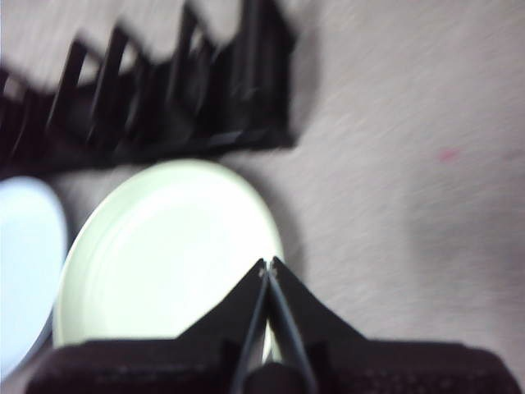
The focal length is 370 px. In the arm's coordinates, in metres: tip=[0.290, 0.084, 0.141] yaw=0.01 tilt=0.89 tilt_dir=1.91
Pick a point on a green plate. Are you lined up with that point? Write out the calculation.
Green plate: pixel (165, 255)
Where the gripper would land, going straight down: (340, 316)
Offset right in the picture ≈ -0.144 m
Offset up in the picture ≈ 0.055 m
Picture right, in the arm's axes = (cos(yaw), sin(yaw)) = (cos(0.01), sin(0.01)) = (1.000, 0.010)
Picture up, in the arm's axes = (-sin(yaw), cos(yaw)) = (-0.010, 1.000)
Move = offset right × picture right + offset up × picture up = -0.144 × (1.000, 0.010) + 0.055 × (-0.010, 1.000) = (-0.145, 0.054) m
Goal = tip + move = (0.290, 0.084) + (-0.145, 0.054) = (0.145, 0.138) m
Distance to move = √((-0.145)² + 0.054²) = 0.155 m
Lined up (within 0.02 m)? 0.155 ≥ 0.02, so no
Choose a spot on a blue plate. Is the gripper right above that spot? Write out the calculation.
Blue plate: pixel (25, 263)
Where the gripper would land, going straight down: (340, 316)
Offset right in the picture ≈ -0.317 m
Offset up in the picture ≈ 0.066 m
Picture right, in the arm's axes = (cos(yaw), sin(yaw)) = (cos(0.01), sin(0.01)) = (1.000, 0.010)
Picture up, in the arm's axes = (-sin(yaw), cos(yaw)) = (-0.010, 1.000)
Move = offset right × picture right + offset up × picture up = -0.317 × (1.000, 0.010) + 0.066 × (-0.010, 1.000) = (-0.318, 0.063) m
Goal = tip + move = (0.290, 0.084) + (-0.318, 0.063) = (-0.028, 0.147) m
Distance to move = √((-0.318)² + 0.063²) = 0.324 m
Lined up (within 0.02 m)? 0.324 ≥ 0.02, so no
